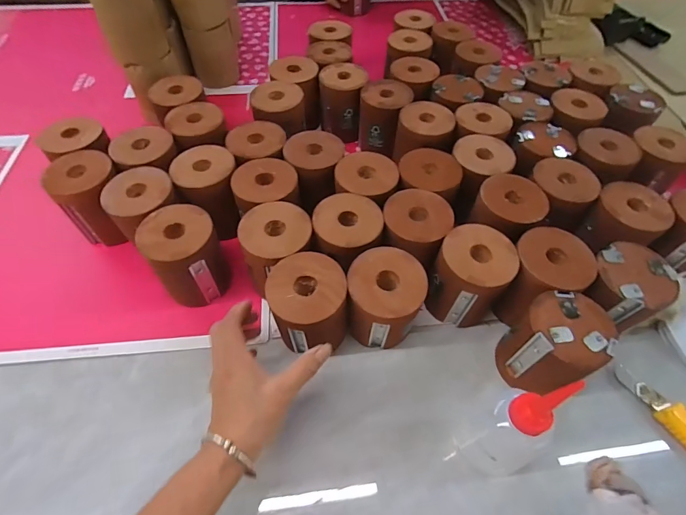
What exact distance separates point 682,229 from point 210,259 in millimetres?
540

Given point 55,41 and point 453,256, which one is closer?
point 453,256

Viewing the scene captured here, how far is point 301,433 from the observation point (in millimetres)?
378

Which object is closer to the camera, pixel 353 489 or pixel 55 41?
pixel 353 489

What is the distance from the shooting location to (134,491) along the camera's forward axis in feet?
1.191

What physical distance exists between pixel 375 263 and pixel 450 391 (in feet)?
0.548

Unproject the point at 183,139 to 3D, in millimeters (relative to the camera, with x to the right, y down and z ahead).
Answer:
(-215, -158, 510)

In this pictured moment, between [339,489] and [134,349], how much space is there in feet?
0.891

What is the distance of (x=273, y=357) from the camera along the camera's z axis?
0.442 m

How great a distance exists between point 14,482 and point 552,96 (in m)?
0.808

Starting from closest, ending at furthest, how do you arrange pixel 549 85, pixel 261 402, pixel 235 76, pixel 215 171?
pixel 261 402, pixel 215 171, pixel 549 85, pixel 235 76

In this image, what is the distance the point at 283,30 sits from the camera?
915 mm

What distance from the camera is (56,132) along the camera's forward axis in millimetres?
510

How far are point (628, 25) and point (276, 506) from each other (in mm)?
1155

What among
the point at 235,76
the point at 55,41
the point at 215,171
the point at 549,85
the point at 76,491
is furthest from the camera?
the point at 55,41

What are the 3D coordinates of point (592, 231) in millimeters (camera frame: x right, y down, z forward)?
(314, -32, 477)

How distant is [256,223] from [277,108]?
22.7cm

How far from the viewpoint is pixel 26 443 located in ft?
1.237

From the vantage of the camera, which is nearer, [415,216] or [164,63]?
[415,216]

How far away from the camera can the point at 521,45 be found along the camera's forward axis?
0.882m

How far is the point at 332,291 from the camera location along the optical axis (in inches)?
14.46

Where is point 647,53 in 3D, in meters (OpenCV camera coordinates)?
(0.694, -0.466, 0.866)

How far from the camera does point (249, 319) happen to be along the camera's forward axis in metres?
0.391
